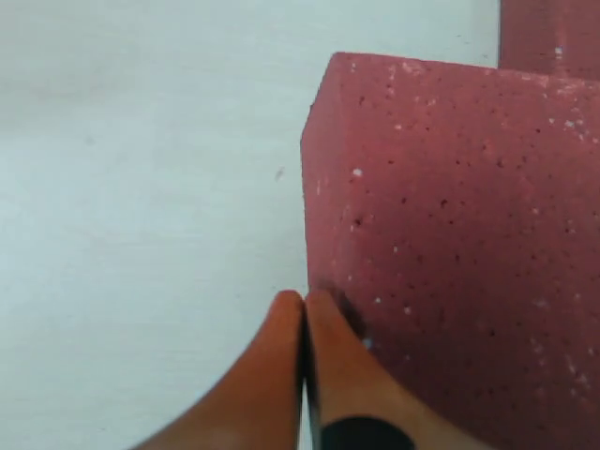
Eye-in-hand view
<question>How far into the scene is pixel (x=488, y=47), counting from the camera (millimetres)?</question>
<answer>287</answer>
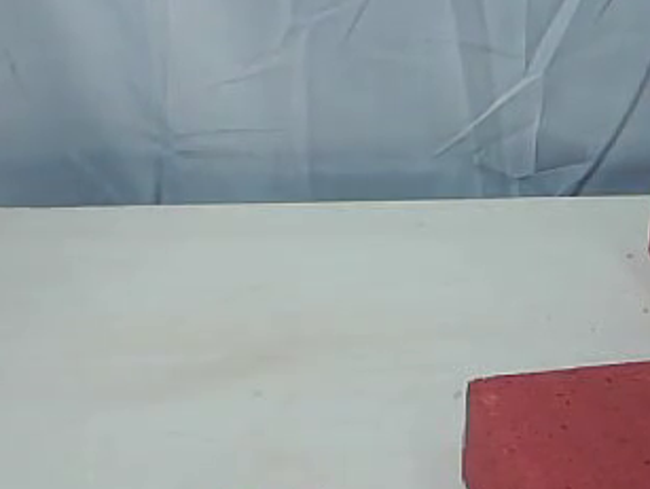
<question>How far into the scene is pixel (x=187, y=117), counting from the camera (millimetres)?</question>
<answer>716</answer>
